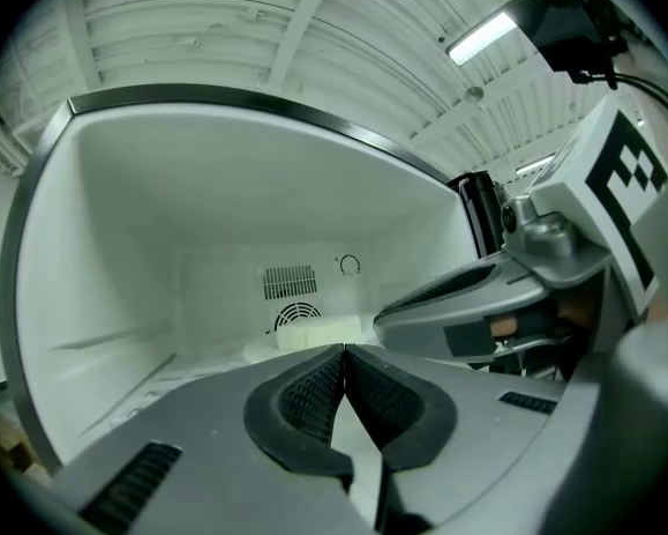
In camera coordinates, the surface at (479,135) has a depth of 2.53 m.
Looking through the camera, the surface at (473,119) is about 2.14 m away.
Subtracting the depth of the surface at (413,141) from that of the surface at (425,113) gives -0.56 m.
